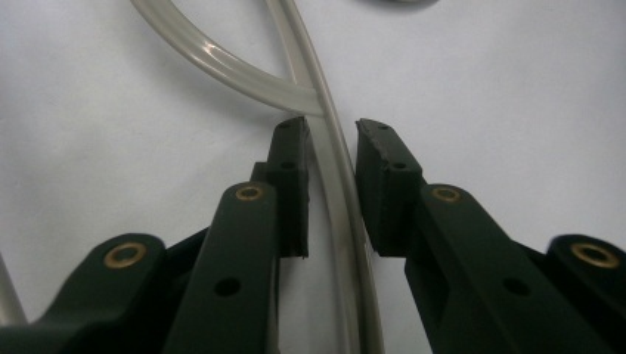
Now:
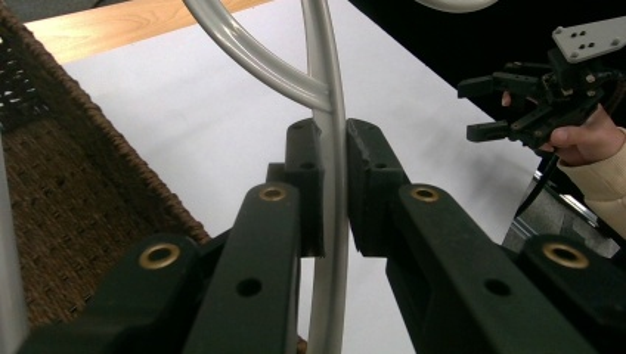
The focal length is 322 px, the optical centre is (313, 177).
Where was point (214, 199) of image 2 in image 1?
out of view
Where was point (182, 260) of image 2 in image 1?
on the gripper
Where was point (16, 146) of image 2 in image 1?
out of view
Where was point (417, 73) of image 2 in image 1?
out of view
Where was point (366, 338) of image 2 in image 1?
out of view
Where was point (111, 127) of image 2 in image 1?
out of view
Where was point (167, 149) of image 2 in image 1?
out of view
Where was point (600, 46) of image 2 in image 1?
out of view
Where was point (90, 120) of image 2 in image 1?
out of view
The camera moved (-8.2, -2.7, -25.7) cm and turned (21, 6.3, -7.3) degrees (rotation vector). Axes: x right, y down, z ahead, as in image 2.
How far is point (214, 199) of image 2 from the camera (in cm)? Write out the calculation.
Match in image 1: out of view, so can't triangulate
Depth by eye ≈ 31.8 cm
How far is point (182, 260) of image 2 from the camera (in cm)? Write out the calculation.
Match in image 1: it moves with the camera, so can't triangulate
Depth by eye ≈ 6.0 cm
